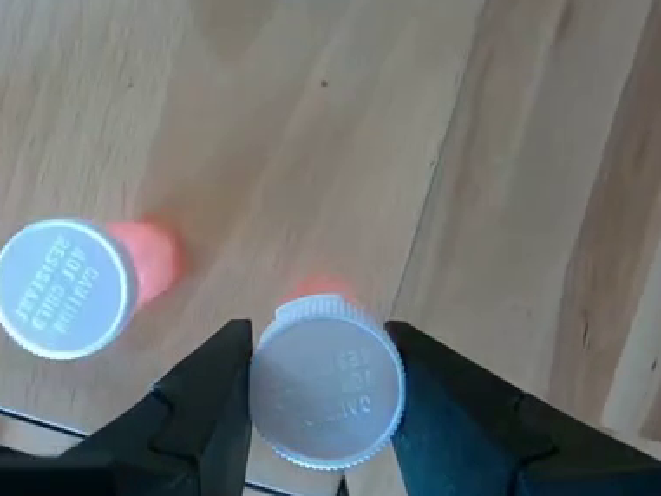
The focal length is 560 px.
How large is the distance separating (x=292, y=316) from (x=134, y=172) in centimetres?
8.8

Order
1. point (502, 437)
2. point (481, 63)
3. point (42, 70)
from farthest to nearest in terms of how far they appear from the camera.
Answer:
point (481, 63), point (42, 70), point (502, 437)

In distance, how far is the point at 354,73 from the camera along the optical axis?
0.16m

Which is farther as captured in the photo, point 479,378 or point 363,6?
point 363,6

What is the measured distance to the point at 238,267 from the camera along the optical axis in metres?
0.16

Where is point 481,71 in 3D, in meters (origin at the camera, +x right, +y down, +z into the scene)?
(0.079, -0.093, 0.305)

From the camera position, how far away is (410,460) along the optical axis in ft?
0.30

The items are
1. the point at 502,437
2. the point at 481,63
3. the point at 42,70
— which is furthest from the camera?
the point at 481,63

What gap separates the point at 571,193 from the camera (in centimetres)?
31.4

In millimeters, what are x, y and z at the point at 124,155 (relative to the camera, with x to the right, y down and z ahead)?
(-59, -26, 155)

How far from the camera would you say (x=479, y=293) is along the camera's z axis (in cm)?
31.6

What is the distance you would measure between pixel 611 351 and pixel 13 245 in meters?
0.31

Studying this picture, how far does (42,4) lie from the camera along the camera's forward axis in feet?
0.49

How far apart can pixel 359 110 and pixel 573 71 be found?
0.653 feet

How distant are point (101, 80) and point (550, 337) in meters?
0.27

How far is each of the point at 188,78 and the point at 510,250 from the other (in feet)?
0.71

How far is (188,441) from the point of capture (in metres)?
0.06

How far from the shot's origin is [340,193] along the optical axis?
0.524 ft

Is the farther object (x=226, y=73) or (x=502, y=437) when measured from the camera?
(x=226, y=73)

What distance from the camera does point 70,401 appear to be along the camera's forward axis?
160mm

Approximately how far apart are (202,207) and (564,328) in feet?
0.78

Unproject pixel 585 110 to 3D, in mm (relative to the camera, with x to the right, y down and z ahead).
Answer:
(134, -73, 310)
